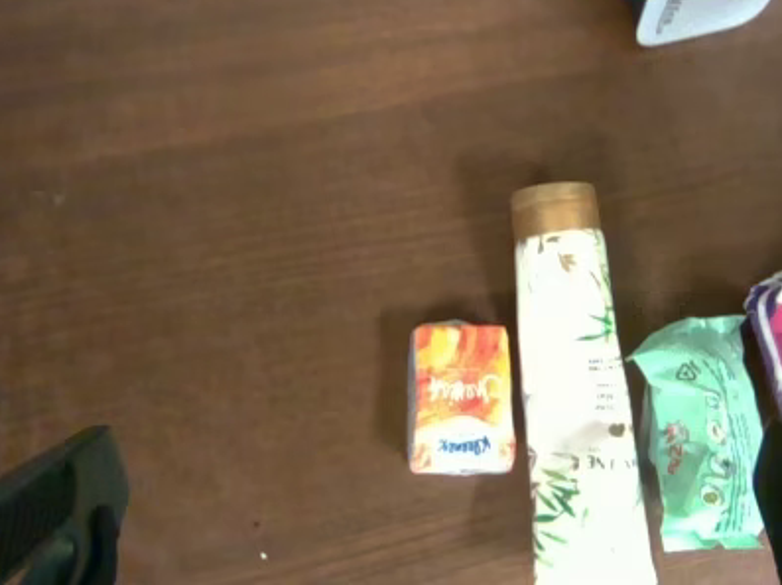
From the camera's view, which side of the teal packet at pixel (704,426) should you push, left or right, to slide it away from the small orange packet at pixel (463,440)? left
If the wrist camera were aimed at the small orange packet at pixel (463,440), which way should it pan to aim at the teal packet at pixel (704,426), left or right? right
